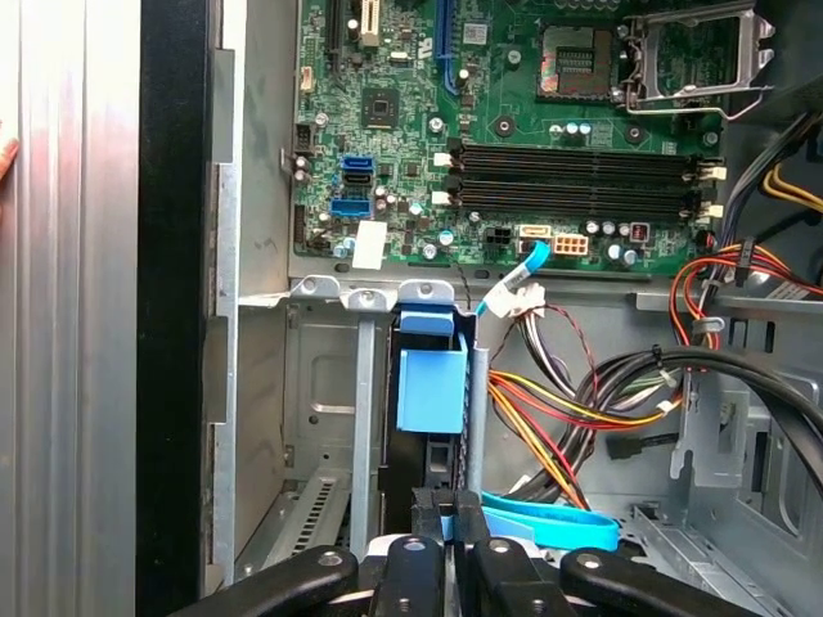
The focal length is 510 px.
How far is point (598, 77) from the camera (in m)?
0.292
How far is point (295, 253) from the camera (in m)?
0.303
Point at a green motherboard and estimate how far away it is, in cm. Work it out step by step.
Pixel: (461, 122)
Endpoints: (296, 130), (721, 138)
Size in pixels = √((721 − 296)² + (138 − 130)²) = 425 px
Actual size ≈ 24.5 cm
Depth = focal length × actual size ÷ size in pixels = 510 × 24.5 ÷ 425 = 29.4 cm
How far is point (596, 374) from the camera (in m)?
0.275
